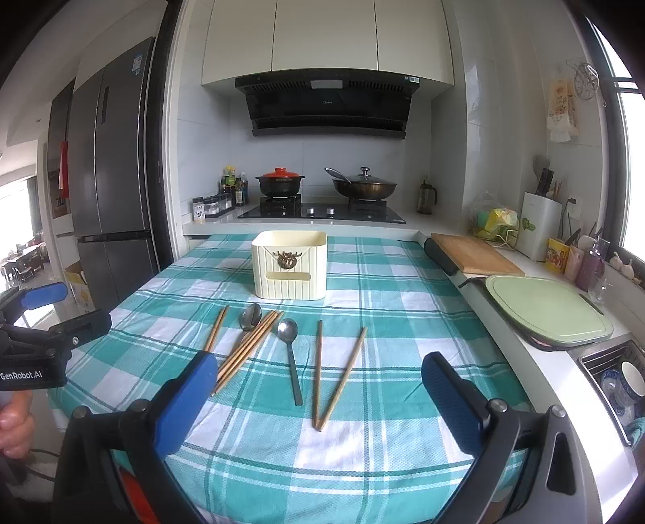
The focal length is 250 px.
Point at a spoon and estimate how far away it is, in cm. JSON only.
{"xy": [287, 328], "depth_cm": 42.9}
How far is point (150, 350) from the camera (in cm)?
36.5
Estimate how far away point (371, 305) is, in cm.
53.3
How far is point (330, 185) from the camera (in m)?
1.44
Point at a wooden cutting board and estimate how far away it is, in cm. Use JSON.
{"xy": [471, 253], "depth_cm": 62.3}
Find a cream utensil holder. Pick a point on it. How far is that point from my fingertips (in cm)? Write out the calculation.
Where the fingertips would meet: pixel (320, 347), depth ~ 12.9 cm
Cream utensil holder: pixel (290, 260), depth ~ 50.8 cm
Ahead = object depth - fingertip depth = 50.8 - 12.9 = 37.9 cm
Right of the fingertips ~ -5.9 cm
Down from the fingertips ~ -7.3 cm
Straight-line distance = sqrt(ahead**2 + right**2 + down**2) = sqrt(37.9**2 + (-5.9)**2 + (-7.3)**2) = 39.0 cm
